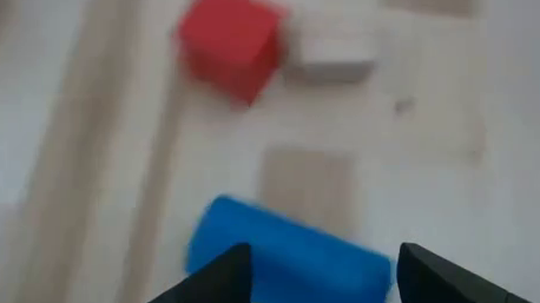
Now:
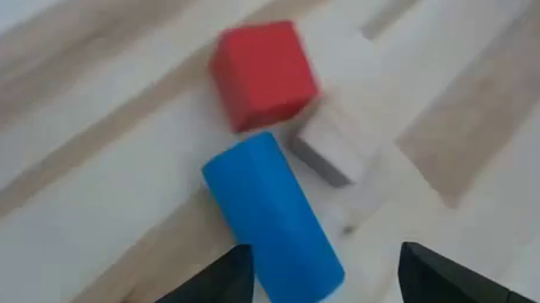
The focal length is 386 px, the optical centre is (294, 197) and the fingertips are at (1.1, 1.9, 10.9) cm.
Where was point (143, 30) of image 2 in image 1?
[124, 86]
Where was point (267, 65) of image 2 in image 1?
[226, 27]
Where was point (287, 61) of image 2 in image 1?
[239, 12]
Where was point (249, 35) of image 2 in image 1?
[196, 15]
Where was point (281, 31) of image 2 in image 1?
out of view
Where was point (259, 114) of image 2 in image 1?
[252, 72]
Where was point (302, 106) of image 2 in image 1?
[276, 40]
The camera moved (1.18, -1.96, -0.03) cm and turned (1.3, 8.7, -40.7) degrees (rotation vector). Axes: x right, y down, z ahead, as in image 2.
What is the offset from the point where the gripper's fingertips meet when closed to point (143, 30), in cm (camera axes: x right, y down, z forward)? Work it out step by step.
Same point in image 1: (124, 86)
Lens distortion: small
With the camera's turn undone = (124, 86) rotated by (-1.3, -8.7, 40.7) degrees = (177, -20)
Shift in y = -20 − 30 = -50 px
Pixels from centre = -20 − 197 = -217 px
Depth = (focal length × move down − pixels from centre × move ahead) / shift = (386 × (-1.96) − (-217) × (-0.03)) / (-50) = (-756.56 − 6.51) / (-50) = -763.07 / (-50) = 15.3 cm
Right of the camera = (x − centre x) × depth / focal length = (143 − 294) × 15.3 / 386 = -6.0 cm
Down from the camera = (y − centre y) × depth / focal length = (30 − 197) × 15.3 / 386 = -6.6 cm
From the fingertips = (right, down, depth) − fingertips = (-6.0, -6.6, 15.3) − (1.1, 1.9, 10.9) = (-7.1, -8.5, 4.4) cm
Would closing now pinch that exact spot? no
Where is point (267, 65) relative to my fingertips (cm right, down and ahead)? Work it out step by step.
Same point in image 1: (226, 27)
Lens distortion: small
With the camera's turn undone = (226, 27) rotated by (-1.3, -8.7, 40.7) degrees = (297, 11)
Shift in y = 11 − 65 = -54 px
Pixels from centre = 11 − 197 = -186 px
Depth = (focal length × move down − pixels from centre × move ahead) / shift = (386 × (-1.96) − (-186) × (-0.03)) / (-54) = (-756.56 − 5.58) / (-54) = -762.14 / (-54) = 14.1 cm
Right of the camera = (x − centre x) × depth / focal length = (267 − 294) × 14.1 / 386 = -1.0 cm
Down from the camera = (y − centre y) × depth / focal length = (65 − 197) × 14.1 / 386 = -4.8 cm
From the fingertips = (right, down, depth) − fingertips = (-1.0, -4.8, 14.1) − (1.1, 1.9, 10.9) = (-2.1, -6.7, 3.2) cm
Would closing now pinch that exact spot? no
